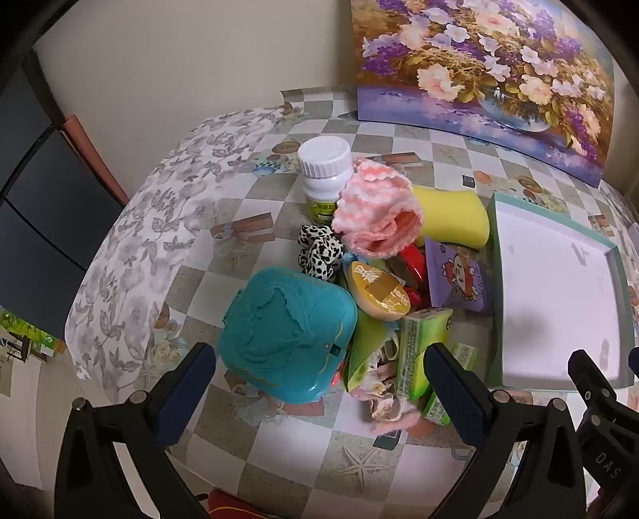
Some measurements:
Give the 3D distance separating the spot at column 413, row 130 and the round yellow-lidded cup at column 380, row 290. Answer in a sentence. It comes to 36.3 cm.
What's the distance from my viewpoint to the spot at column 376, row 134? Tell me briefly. 38.4 cm.
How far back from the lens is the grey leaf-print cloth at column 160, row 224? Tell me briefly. Looks like 39.0 cm.
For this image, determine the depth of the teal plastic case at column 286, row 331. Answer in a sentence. Its depth is about 17.1 cm.
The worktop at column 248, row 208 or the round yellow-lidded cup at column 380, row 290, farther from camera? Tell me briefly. The worktop.
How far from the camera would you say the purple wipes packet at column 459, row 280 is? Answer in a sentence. I'd estimate 20.5 cm.
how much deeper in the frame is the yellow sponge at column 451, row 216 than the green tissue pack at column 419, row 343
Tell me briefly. Roughly 7.8 cm farther from the camera.
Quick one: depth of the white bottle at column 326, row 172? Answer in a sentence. It's 21.9 cm away.
